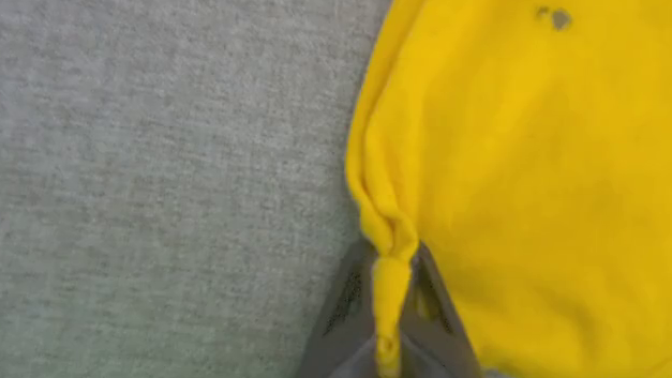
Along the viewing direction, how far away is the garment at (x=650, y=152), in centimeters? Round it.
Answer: Around 11 cm.
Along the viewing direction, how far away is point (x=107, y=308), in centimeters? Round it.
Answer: Around 9 cm.
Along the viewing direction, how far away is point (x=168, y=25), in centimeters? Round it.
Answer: Around 11 cm.
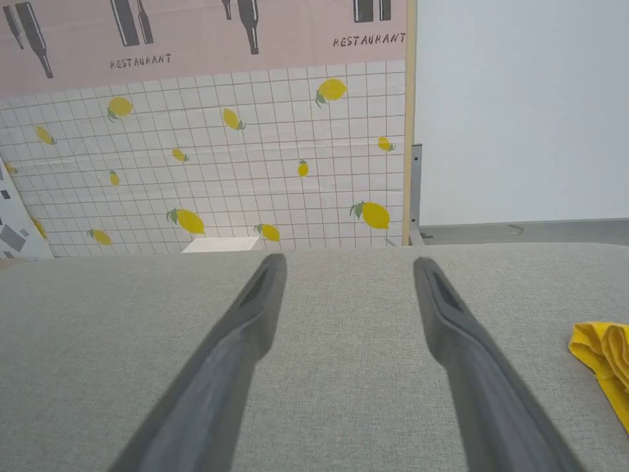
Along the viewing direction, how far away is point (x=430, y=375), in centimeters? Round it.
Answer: Around 25 cm.
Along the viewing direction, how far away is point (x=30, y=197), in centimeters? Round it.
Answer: Around 111 cm.
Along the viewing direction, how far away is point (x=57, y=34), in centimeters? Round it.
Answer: Around 85 cm.
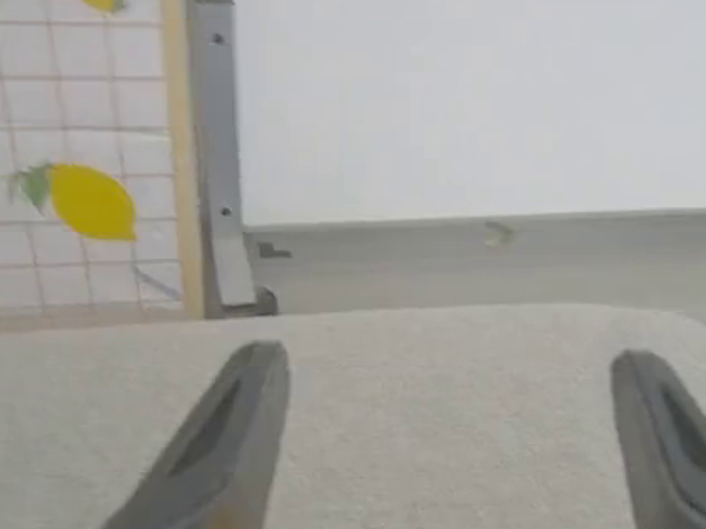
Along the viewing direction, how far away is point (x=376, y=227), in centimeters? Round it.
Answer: Around 116 cm.
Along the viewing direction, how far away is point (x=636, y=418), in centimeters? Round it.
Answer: Around 9 cm.
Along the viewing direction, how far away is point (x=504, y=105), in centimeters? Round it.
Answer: Around 108 cm.
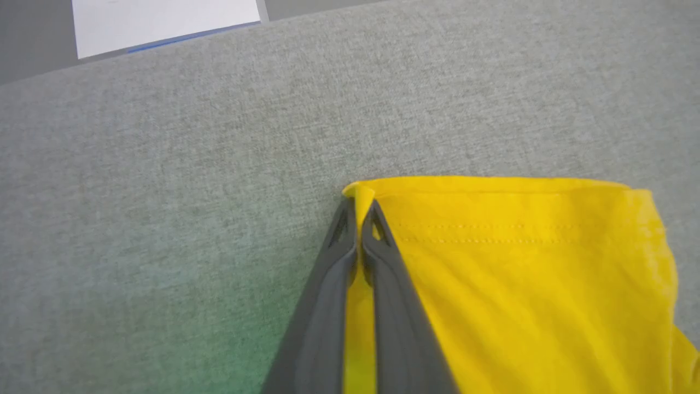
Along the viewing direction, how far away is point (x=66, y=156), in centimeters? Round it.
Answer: Around 10 cm.
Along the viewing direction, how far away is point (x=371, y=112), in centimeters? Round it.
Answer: Around 11 cm.
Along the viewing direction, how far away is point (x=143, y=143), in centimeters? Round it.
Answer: Around 10 cm.
